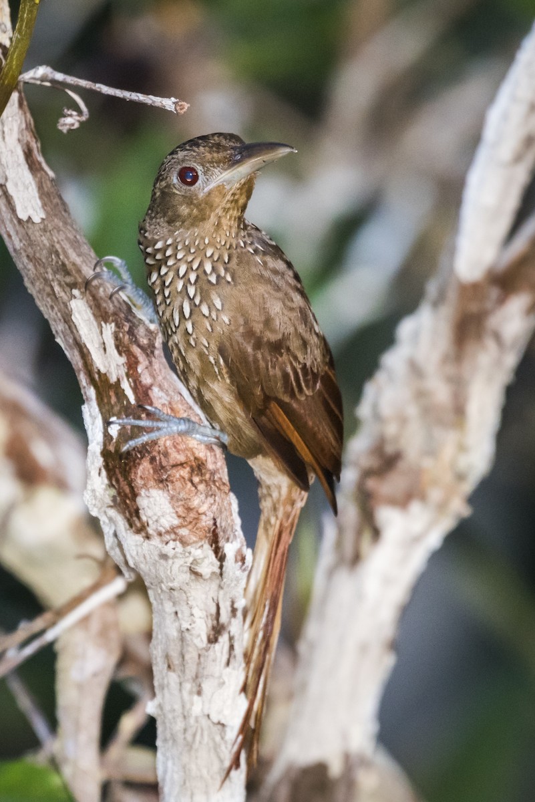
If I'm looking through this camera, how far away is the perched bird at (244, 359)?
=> 0.482 metres
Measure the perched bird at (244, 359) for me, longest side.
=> 0.225 metres
